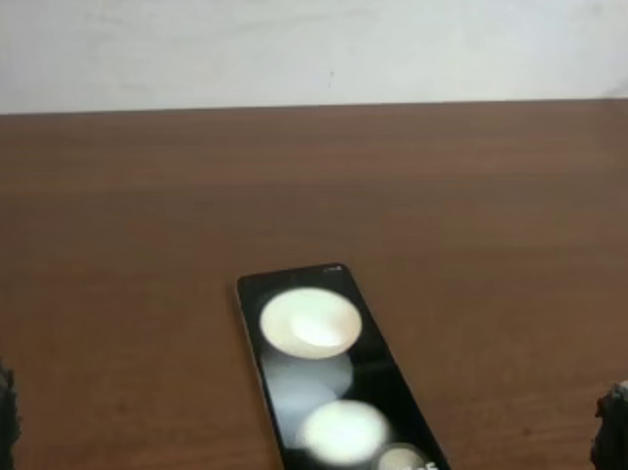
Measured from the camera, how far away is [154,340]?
34.6 centimetres

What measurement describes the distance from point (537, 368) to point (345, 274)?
0.400 feet

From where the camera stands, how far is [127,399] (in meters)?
0.313

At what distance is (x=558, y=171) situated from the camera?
524mm

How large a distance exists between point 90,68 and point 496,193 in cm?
38.1

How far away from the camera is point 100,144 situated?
535 mm

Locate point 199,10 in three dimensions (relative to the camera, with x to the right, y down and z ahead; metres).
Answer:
(-0.104, -0.205, 0.563)

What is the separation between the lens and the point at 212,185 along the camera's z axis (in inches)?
19.07

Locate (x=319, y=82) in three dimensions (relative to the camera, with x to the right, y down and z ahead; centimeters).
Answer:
(0.6, -15.2, 61.8)

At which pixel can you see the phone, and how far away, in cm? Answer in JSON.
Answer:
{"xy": [339, 402], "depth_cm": 31.4}

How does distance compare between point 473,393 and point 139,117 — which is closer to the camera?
point 473,393

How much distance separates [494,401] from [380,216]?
0.571 ft

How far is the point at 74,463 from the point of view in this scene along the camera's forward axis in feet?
0.929

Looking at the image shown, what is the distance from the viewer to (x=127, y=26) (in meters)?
0.562

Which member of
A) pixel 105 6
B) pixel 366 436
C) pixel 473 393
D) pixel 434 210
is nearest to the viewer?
pixel 366 436

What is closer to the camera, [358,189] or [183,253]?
[183,253]

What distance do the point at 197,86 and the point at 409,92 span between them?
8.39 inches

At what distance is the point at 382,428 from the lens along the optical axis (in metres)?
0.302
